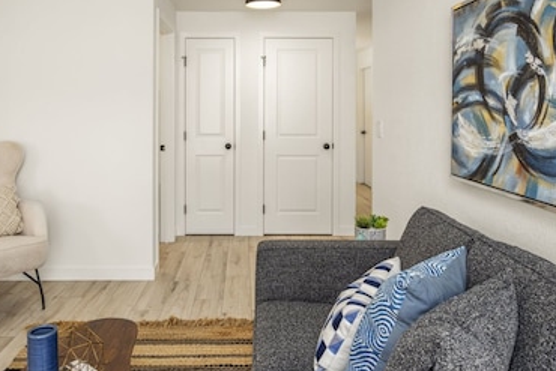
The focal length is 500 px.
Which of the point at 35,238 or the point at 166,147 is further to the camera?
the point at 166,147

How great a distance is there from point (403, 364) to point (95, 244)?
3.18 meters

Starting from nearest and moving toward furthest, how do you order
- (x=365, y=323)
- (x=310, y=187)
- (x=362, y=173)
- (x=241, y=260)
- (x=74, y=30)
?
(x=365, y=323)
(x=74, y=30)
(x=241, y=260)
(x=310, y=187)
(x=362, y=173)

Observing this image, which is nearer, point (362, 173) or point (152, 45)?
point (152, 45)

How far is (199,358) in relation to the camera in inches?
101

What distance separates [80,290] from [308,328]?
230 centimetres

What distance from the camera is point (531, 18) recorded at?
165cm

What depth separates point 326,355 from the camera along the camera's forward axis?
1.51 metres

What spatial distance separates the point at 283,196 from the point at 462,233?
3472 millimetres

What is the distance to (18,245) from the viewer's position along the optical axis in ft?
9.82

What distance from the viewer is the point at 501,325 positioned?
111 cm

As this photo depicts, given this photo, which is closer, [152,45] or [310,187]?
[152,45]

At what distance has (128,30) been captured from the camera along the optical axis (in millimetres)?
3562

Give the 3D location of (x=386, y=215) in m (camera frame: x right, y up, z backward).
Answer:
(0.71, -0.19, -3.40)

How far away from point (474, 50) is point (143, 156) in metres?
2.49

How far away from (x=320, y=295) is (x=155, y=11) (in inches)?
102

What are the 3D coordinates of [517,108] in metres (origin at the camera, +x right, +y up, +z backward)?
(0.82, 0.27, -1.75)

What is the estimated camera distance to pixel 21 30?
3.50 m

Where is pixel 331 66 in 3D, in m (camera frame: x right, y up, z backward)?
(0.53, 1.21, -4.98)

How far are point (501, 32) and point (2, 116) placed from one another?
3.38 m

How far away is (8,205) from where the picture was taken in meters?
3.21

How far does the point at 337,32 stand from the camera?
16.1 ft

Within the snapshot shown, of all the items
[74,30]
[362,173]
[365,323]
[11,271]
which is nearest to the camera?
[365,323]
